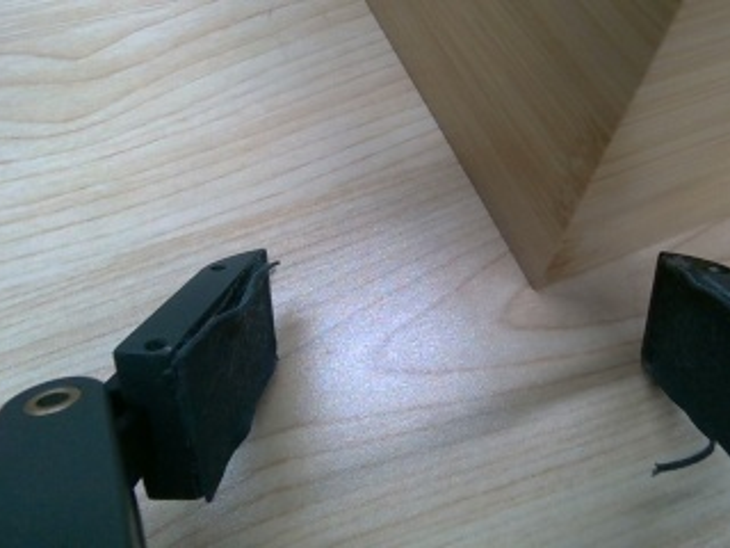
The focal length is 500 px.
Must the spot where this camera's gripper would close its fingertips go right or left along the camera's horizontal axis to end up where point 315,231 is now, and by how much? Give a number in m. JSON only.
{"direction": "left", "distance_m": 0.031}

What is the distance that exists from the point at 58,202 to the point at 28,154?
0.063ft

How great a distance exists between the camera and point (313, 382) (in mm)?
101

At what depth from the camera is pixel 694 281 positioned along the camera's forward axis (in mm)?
73

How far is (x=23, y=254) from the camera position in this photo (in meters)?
0.121

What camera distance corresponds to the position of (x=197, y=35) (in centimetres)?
15.2

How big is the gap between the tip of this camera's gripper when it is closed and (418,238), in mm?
13

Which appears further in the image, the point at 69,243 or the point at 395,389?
the point at 69,243

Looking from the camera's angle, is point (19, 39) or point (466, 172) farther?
point (19, 39)

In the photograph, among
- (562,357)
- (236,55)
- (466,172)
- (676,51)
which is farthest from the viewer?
(236,55)

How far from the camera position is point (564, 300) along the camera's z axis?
0.104 metres

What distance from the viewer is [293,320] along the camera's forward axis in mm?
108

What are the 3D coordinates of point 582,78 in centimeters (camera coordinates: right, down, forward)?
(3.0, -2.7, 6.5)

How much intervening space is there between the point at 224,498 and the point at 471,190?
0.084 metres

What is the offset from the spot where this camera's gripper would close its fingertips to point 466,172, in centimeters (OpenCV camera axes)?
(0.5, -2.7, 1.1)

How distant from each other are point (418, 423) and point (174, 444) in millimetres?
47

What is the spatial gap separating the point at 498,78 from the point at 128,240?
0.294ft

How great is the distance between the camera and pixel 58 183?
0.425 feet

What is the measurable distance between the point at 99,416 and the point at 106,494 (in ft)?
0.042

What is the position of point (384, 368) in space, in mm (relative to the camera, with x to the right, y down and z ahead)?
(4, 19, 101)

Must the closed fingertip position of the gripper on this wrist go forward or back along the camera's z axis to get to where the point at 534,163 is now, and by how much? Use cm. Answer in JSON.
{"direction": "back", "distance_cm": 2.5}

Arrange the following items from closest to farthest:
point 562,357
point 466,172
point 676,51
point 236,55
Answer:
point 676,51
point 562,357
point 466,172
point 236,55

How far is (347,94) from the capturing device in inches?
5.37

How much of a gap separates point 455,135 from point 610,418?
72mm

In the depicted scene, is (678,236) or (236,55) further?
(236,55)

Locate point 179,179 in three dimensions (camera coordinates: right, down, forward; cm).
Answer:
(-4.6, -2.4, 12.8)

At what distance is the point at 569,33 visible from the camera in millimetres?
64
